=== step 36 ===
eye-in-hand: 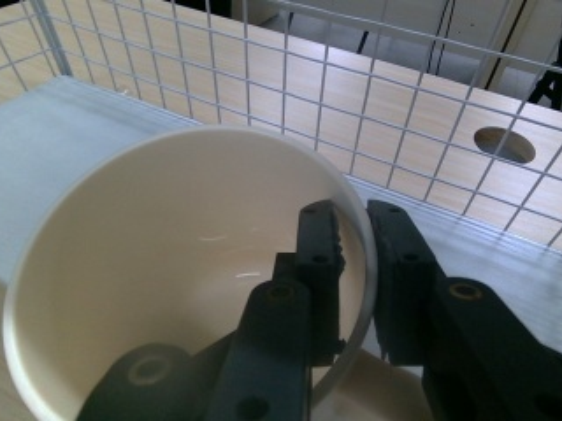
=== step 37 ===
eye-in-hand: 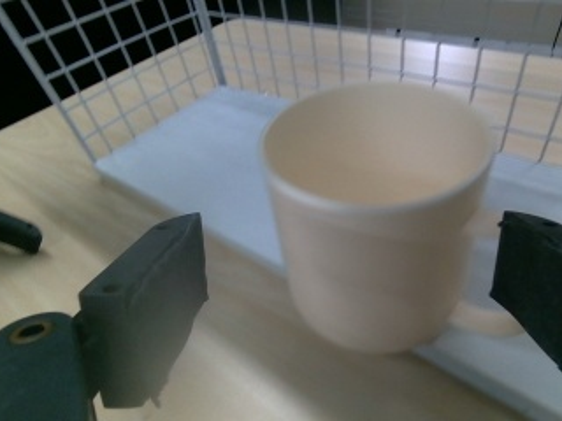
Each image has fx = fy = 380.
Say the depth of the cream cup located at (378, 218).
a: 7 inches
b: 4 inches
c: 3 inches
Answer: b: 4 inches
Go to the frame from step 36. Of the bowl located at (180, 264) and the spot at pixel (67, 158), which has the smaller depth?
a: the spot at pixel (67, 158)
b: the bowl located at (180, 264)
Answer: b: the bowl located at (180, 264)
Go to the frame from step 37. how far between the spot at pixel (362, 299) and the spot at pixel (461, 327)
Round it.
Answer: 2 inches.
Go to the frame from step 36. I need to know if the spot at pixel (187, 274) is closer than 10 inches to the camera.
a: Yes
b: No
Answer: a: Yes
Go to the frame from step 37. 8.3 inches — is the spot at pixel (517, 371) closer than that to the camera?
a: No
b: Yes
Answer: b: Yes
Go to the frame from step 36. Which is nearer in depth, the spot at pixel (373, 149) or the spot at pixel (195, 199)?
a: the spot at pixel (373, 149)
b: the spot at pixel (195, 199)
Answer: b: the spot at pixel (195, 199)
